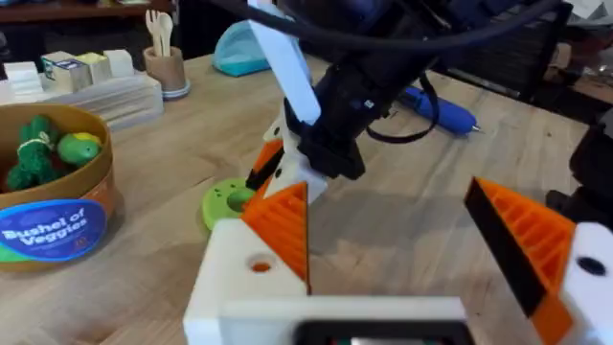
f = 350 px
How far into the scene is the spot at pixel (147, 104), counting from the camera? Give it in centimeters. Approximately 51.9 centimeters
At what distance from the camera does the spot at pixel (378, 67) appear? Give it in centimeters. Approximately 24.7 centimeters
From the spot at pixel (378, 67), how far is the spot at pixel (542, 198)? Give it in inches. Approximately 16.7 inches
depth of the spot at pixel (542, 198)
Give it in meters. Approximately 0.521 meters
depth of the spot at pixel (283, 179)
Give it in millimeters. Approximately 292 millimeters
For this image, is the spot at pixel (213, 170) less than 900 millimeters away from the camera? Yep
